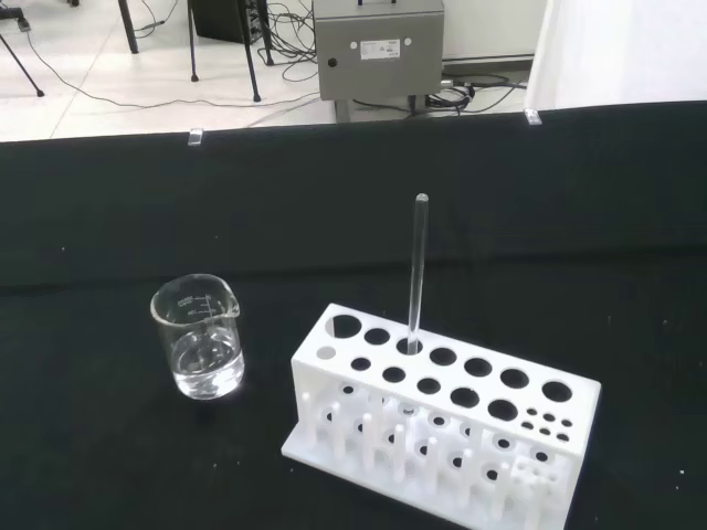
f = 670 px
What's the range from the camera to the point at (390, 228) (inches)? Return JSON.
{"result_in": 31.9}
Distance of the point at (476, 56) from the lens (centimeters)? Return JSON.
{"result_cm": 274.5}
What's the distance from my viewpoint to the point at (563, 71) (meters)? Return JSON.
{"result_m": 1.425}
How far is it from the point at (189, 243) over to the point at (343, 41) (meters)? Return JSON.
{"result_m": 1.702}
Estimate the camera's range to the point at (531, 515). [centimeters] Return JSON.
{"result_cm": 50.6}
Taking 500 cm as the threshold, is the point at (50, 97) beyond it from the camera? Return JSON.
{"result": false}
